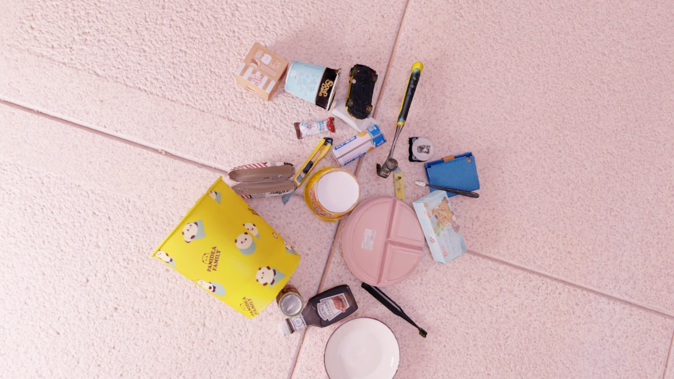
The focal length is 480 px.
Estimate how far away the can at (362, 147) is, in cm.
120.5
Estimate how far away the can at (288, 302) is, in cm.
111.9
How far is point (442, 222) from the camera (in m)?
1.192
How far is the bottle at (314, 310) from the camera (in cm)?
118.0
